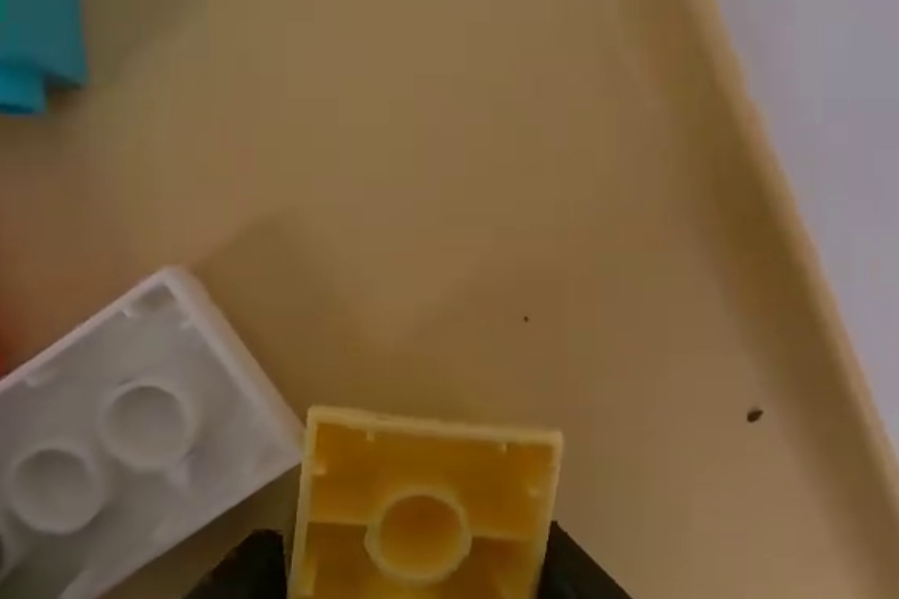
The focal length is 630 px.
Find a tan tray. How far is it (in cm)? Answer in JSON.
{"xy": [517, 185], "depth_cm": 9.5}
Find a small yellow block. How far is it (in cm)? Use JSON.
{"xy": [424, 462], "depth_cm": 8.1}
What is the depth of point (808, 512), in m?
0.104
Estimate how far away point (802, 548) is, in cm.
10.5
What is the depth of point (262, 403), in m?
0.088
